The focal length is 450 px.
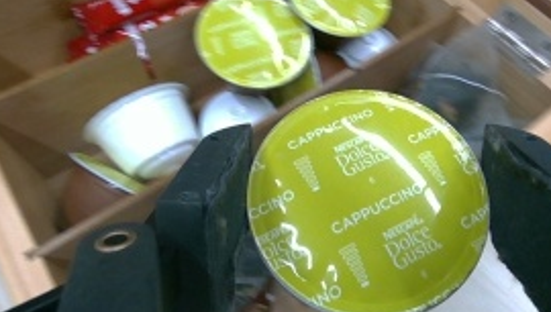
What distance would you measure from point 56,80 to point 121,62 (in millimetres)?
27

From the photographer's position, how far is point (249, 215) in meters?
0.09

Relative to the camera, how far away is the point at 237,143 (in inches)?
3.53

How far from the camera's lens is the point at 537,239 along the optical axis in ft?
0.24

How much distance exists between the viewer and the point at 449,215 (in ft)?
0.26

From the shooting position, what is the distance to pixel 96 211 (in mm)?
187

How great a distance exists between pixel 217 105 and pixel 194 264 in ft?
0.52

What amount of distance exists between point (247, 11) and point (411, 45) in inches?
3.14

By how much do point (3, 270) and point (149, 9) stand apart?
0.453 feet

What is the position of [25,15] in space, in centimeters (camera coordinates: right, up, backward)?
(-12.9, 7.4, -24.1)

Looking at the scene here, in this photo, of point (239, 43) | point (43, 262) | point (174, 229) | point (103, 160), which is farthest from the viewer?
point (103, 160)

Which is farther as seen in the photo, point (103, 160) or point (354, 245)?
point (103, 160)

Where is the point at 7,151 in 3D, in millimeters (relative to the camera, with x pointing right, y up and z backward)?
(-109, 2, -196)

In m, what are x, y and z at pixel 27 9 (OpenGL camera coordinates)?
(-0.127, 0.076, -0.239)

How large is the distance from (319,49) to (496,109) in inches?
3.57

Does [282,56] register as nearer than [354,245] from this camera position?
No

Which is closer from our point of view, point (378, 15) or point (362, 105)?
point (362, 105)

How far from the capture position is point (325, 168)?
86 mm

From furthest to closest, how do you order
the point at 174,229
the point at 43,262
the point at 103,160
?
the point at 103,160 > the point at 43,262 > the point at 174,229

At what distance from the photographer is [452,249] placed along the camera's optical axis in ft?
0.26

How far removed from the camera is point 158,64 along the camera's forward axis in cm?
22.2

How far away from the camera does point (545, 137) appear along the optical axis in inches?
6.90

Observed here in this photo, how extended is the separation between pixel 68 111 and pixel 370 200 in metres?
0.17
